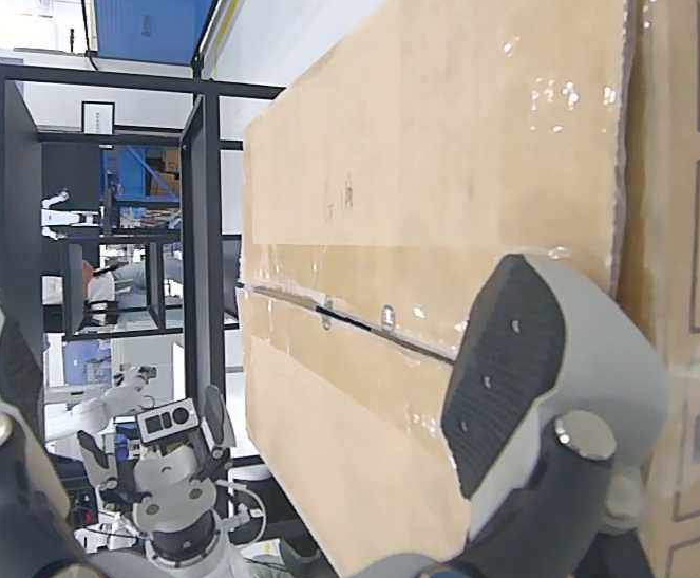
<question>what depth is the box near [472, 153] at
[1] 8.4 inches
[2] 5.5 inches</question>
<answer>[2] 5.5 inches</answer>
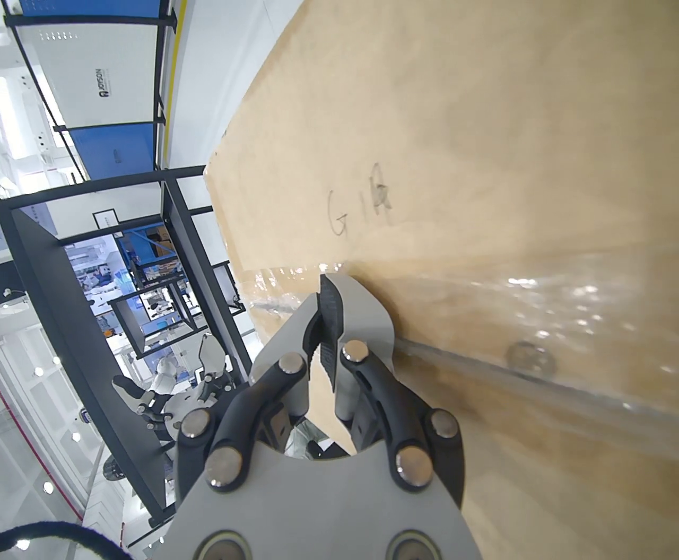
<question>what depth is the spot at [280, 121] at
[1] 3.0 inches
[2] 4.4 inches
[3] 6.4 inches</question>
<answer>[2] 4.4 inches</answer>
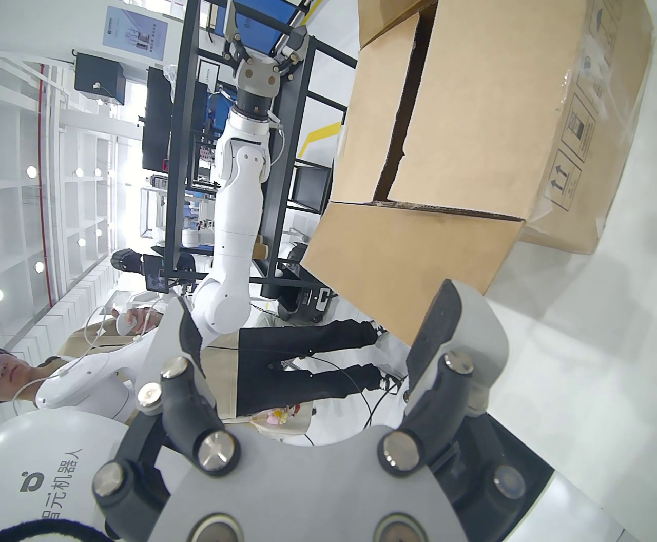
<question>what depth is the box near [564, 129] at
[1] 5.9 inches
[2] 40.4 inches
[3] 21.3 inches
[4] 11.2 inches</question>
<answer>[1] 5.9 inches</answer>
